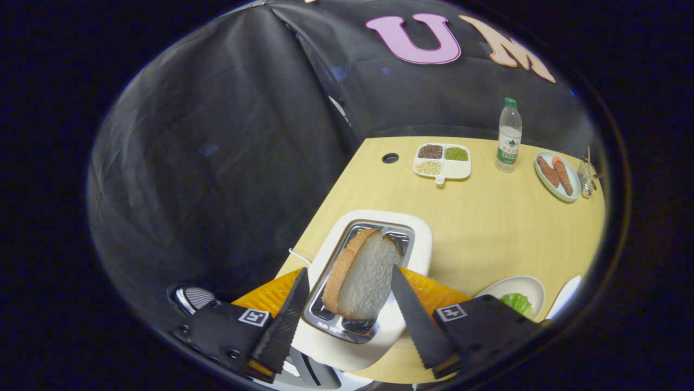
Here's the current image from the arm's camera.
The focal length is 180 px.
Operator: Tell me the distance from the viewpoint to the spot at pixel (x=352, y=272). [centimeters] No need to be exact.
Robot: ~12 cm
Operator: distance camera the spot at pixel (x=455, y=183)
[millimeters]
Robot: ~397 mm
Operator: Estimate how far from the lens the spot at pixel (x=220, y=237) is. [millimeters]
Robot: ~491 mm
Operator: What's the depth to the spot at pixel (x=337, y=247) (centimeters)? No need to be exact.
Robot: ~18 cm
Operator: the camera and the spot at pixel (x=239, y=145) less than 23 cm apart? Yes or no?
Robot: no
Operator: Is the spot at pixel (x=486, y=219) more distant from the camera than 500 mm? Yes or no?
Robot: no
